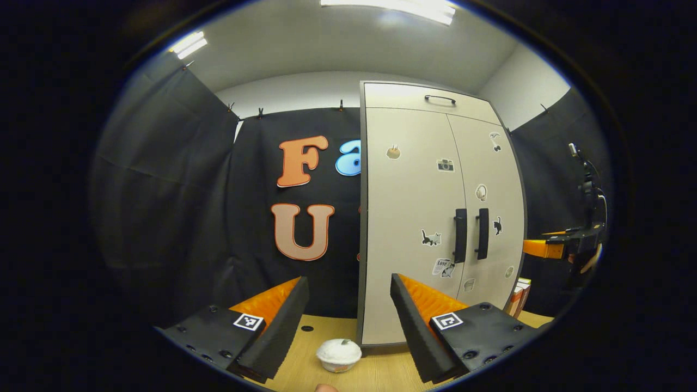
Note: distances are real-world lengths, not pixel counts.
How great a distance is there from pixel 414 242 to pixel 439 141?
0.32m

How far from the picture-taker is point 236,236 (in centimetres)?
77.5

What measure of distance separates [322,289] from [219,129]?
1.16 m

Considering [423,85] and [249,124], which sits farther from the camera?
[249,124]

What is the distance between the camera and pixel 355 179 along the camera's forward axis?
34.18 inches

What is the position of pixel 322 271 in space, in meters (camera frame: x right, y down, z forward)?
(-0.126, 0.423, 0.805)

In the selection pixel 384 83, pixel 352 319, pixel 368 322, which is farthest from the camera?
pixel 352 319

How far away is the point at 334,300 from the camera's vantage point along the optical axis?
0.78 meters

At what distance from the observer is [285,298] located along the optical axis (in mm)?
99

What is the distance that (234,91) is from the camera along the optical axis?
5.126ft

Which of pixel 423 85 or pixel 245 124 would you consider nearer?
pixel 423 85

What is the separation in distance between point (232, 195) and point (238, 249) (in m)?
0.34

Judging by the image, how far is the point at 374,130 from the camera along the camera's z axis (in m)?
0.44

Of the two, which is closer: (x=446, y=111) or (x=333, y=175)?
(x=446, y=111)

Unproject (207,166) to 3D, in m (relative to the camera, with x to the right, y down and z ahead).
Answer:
(-0.701, -0.180, 0.653)

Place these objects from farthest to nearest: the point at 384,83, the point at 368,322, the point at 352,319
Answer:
the point at 352,319, the point at 384,83, the point at 368,322

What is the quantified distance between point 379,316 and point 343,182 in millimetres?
685

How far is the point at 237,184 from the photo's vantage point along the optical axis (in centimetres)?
82.5

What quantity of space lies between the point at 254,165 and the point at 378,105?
0.77m

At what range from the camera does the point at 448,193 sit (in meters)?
0.39

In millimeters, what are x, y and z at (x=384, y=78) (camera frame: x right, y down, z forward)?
(464, -1719, 1674)

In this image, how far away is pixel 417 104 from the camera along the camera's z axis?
0.45m

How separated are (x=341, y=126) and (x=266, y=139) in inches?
18.40
